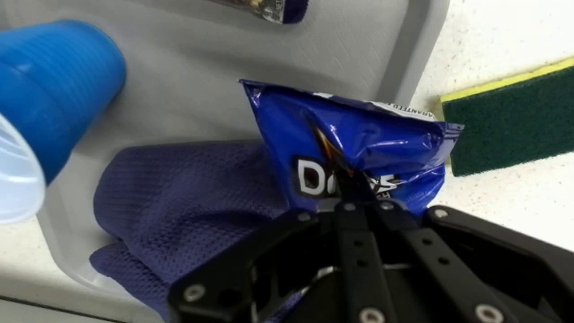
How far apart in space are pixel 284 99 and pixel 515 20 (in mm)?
170

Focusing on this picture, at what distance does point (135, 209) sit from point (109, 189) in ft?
0.155

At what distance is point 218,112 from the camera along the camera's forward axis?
0.261m

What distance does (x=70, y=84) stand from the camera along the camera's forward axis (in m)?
0.179

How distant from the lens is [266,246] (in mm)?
102

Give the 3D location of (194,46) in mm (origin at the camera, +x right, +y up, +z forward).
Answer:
(-68, 79, 232)

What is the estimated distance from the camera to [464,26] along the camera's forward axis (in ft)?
0.713

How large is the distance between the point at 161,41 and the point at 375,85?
156 mm

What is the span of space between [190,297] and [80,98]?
0.155 m

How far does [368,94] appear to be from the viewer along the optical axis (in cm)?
24.4

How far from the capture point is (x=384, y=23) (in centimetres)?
21.6

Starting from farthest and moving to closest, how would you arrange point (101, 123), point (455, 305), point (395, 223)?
point (101, 123) → point (395, 223) → point (455, 305)

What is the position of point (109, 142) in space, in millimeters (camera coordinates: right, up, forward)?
(-156, 13, 282)

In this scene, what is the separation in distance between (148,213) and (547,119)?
29.6 cm

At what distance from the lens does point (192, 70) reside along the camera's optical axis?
0.794ft

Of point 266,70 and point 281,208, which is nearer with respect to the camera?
point 266,70

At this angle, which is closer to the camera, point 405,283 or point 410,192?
point 405,283

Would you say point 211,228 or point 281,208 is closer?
point 211,228

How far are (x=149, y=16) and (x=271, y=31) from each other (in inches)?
3.28

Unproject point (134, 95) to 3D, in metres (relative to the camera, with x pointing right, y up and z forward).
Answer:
(-0.122, 0.048, 0.256)

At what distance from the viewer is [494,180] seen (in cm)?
28.8

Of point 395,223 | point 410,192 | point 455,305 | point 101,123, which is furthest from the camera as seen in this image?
point 101,123

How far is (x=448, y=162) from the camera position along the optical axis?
0.277m
